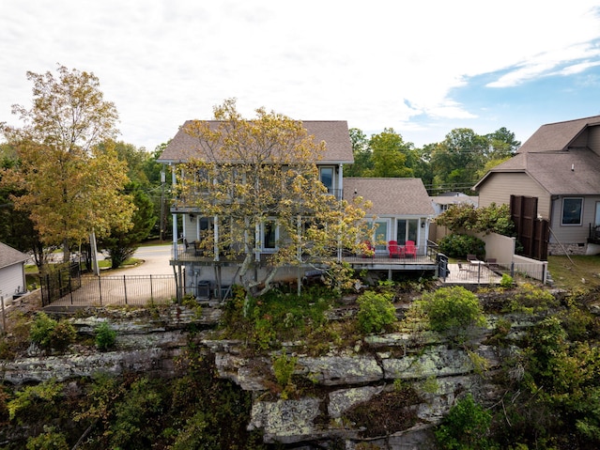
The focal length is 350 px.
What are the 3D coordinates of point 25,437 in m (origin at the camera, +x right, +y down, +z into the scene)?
(-10.28, 7.95, 12.95)

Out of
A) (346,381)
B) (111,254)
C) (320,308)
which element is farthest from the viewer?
(111,254)

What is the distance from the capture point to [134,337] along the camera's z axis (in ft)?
48.7

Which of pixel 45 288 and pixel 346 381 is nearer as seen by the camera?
pixel 346 381

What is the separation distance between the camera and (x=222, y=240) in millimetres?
16432

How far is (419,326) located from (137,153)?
2001 inches

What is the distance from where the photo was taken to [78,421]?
42.9ft

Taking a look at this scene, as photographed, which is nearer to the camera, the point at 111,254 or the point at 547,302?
the point at 547,302

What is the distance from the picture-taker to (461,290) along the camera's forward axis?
45.0 ft

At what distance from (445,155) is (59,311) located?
50.7 m

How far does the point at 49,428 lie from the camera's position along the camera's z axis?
12768 mm

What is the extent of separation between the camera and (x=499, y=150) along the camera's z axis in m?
51.7

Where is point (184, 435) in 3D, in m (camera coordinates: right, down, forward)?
(-4.07, 7.41, 12.19)

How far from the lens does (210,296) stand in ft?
56.7

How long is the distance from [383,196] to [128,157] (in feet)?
135

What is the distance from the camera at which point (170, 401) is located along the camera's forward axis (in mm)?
13603

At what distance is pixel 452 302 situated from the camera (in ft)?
43.4

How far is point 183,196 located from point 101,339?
6783 mm

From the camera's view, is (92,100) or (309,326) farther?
(92,100)

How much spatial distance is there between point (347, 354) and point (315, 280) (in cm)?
470

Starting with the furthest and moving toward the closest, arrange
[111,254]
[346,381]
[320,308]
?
[111,254] → [320,308] → [346,381]

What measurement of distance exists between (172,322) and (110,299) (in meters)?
3.93

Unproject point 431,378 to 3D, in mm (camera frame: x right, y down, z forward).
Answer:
(4810, 5601, 12672)
